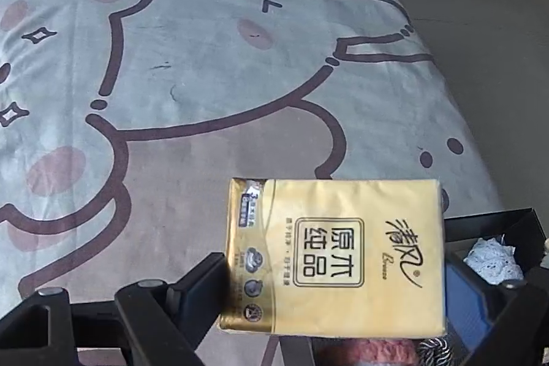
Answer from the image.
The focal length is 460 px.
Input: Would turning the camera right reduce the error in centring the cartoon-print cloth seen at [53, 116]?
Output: no
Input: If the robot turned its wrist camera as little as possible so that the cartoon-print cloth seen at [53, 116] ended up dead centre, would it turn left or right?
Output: left
